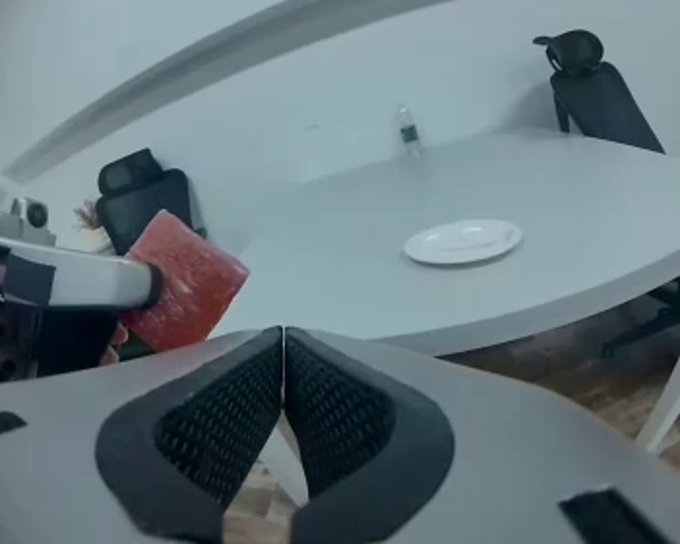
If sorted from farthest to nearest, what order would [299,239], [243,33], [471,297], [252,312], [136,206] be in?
[136,206], [243,33], [299,239], [252,312], [471,297]

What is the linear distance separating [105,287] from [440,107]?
50.68 inches

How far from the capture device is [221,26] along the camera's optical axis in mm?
808

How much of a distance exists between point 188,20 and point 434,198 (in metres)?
1.18

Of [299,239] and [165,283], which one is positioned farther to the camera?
[299,239]

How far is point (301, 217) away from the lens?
832 mm

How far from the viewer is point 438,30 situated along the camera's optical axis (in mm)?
901

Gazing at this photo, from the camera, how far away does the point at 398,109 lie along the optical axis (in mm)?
1082

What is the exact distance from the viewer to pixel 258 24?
87.3cm

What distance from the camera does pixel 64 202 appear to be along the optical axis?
4.704 ft

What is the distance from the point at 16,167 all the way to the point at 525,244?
2788 millimetres

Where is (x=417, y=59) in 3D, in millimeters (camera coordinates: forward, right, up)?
(970, 347, 825)

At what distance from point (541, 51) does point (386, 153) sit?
0.82 meters

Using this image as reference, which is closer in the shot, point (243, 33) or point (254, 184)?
point (243, 33)

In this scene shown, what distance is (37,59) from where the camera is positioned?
82.2 cm

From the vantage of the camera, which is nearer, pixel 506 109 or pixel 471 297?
pixel 471 297

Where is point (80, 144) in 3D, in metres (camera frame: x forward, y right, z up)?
(1.209, -1.549, 0.685)

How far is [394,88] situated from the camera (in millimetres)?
1036

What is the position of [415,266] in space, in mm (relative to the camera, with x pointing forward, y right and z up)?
(460, 116, 7)

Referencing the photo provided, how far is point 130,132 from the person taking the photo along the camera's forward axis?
1.17 meters

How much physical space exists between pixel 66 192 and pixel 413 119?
2.17 m

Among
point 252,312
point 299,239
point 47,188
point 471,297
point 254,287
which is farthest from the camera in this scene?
point 47,188

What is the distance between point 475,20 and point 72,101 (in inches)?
79.59
